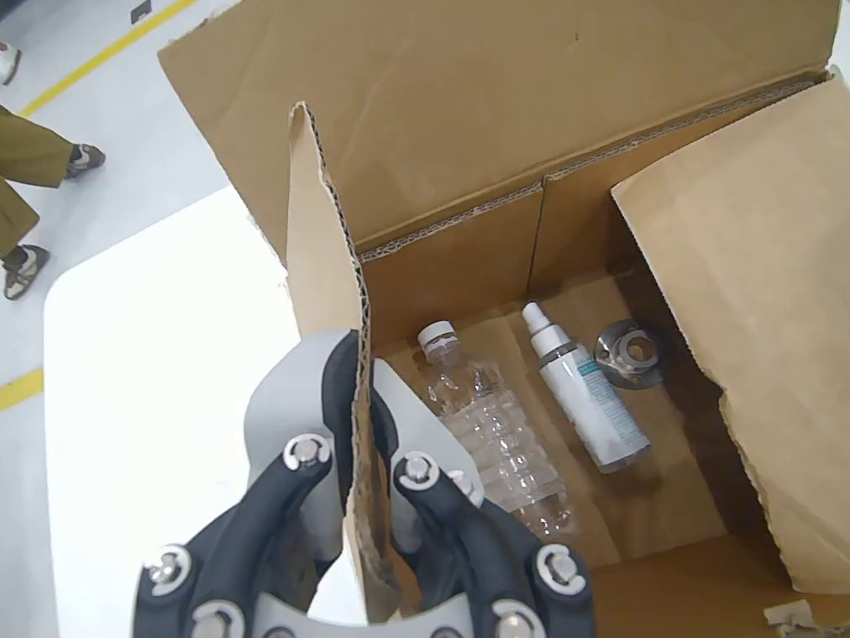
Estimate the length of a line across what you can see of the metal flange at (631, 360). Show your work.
Actual span ≈ 5.8 cm
Edges: (610, 325), (649, 388)
Apparent span = √((649 − 610)² + (388 − 325)²) = 74 px
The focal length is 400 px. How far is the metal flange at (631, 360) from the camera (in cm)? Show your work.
Distance from the camera = focal length × actual span ÷ apparent span = 400 × 5.8 ÷ 74 = 31.4 cm
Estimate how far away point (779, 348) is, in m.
0.169
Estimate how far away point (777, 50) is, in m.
0.170
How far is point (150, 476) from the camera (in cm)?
43.6
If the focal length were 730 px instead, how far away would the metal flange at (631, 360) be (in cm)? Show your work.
Distance from the camera = focal length × actual span ÷ apparent span = 730 × 5.8 ÷ 74 = 57.2 cm
